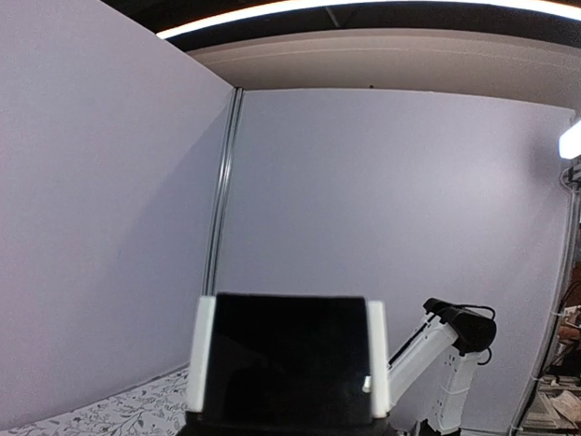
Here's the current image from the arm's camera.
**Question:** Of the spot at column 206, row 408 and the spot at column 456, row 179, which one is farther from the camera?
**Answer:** spot at column 456, row 179

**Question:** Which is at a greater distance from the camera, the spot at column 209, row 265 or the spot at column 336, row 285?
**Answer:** spot at column 209, row 265

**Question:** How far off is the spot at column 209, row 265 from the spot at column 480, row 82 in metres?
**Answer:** 2.573

